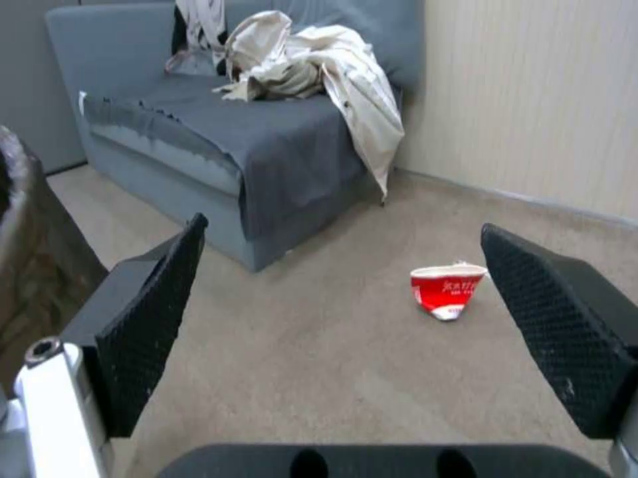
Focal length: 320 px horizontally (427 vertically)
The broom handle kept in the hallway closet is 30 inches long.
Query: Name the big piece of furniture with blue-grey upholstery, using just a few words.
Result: A sofa
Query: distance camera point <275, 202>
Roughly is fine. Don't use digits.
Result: seventy-nine centimetres
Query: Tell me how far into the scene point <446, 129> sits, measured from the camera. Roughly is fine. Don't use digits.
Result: one hundred seventeen centimetres
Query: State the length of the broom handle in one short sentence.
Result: The broom handle is 30 inches long.
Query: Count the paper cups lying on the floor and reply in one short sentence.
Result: There is one paper cup on the floor.
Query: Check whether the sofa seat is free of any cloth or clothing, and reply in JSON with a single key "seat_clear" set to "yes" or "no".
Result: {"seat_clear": "no"}
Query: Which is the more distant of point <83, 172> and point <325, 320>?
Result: point <83, 172>
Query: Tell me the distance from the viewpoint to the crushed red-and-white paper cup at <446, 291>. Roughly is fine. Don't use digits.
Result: sixty-eight centimetres
